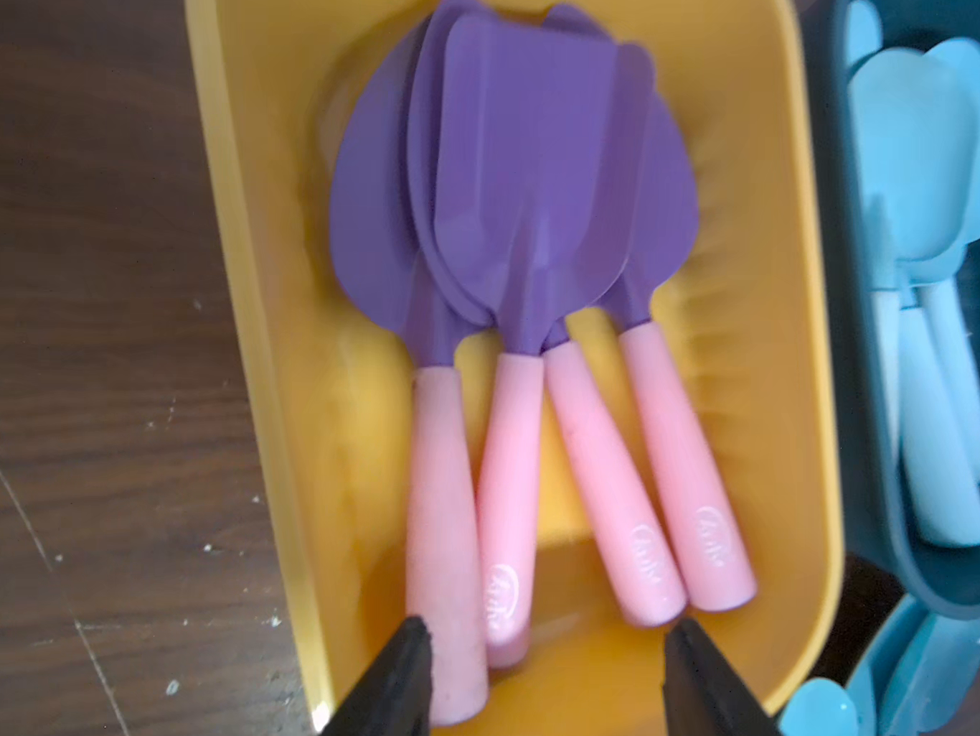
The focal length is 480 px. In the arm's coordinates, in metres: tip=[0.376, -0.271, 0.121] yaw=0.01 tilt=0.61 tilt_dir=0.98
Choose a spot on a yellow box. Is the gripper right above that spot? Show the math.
Yellow box: pixel (257, 182)
Where the gripper would land: (466, 505)
Offset right in the image ≈ -0.056 m
Offset up in the image ≈ 0.087 m
Image right, in the arm's axes = (cos(yaw), sin(yaw)) = (cos(0.01), sin(0.01)) = (1.000, 0.010)
Image up, in the arm's axes = (-sin(yaw), cos(yaw)) = (-0.010, 1.000)
Move = offset right · image right + offset up · image up = -0.056 · (1.000, 0.010) + 0.087 · (-0.010, 1.000) = (-0.057, 0.086) m
Goal = tip + move = (0.376, -0.271) + (-0.057, 0.086) = (0.319, -0.185) m
Distance to move = √((-0.057)² + 0.086²) = 0.103 m
Lined up (within 0.02 m)? 0.103 ≥ 0.02, so no
